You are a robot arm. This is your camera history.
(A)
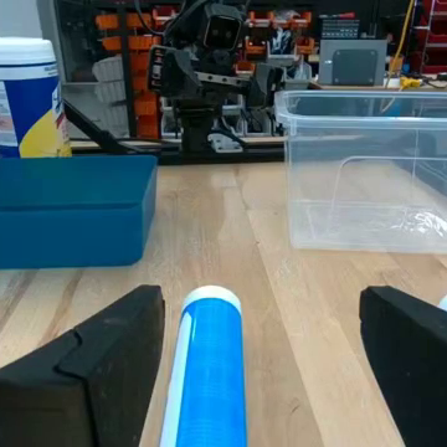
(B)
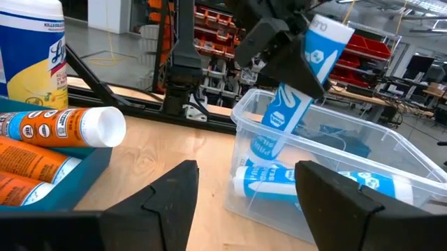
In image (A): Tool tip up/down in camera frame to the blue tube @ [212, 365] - Down
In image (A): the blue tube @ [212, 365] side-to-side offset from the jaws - Left by 18 mm
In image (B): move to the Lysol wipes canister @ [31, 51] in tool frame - Left by 330 mm; up by 44 mm; forward by 291 mm
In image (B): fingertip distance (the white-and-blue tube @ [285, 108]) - 174 mm
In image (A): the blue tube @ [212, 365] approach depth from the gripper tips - 97 mm
